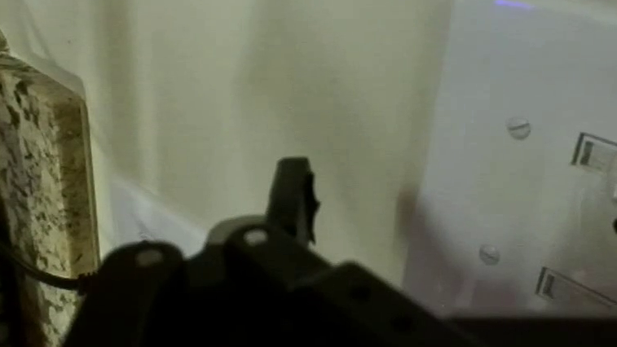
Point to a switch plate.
539,195
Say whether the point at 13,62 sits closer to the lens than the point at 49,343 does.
Yes
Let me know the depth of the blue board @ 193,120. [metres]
Not visible
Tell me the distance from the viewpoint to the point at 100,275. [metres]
0.108
